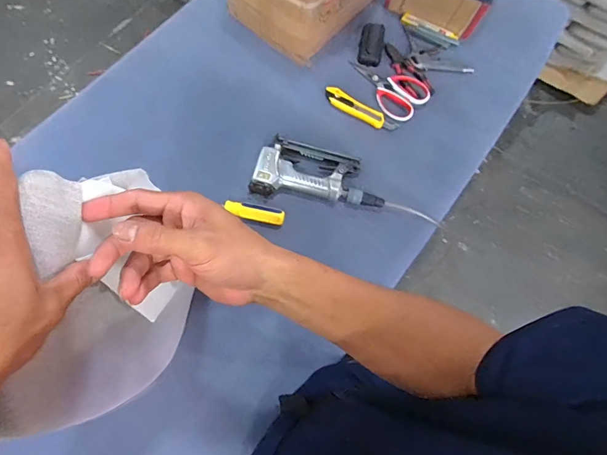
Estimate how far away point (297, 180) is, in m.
0.717
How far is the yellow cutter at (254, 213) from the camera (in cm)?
70.8
